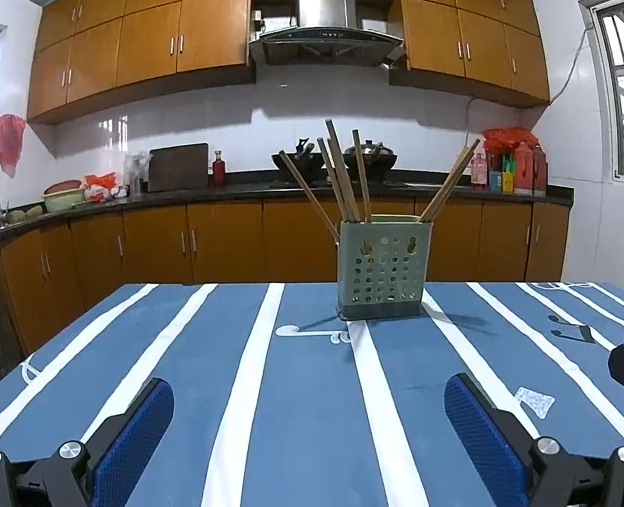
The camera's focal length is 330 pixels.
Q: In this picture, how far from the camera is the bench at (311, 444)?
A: It's about 231 mm away.
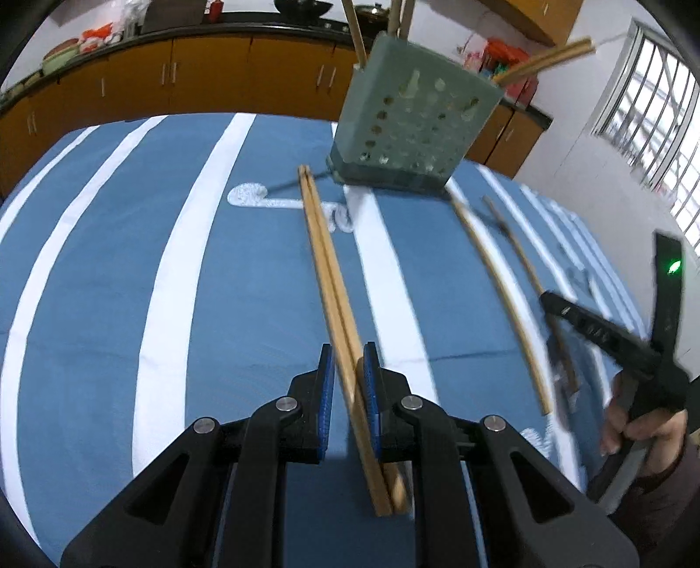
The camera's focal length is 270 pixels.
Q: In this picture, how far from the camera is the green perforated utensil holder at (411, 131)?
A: It's about 202 mm away.
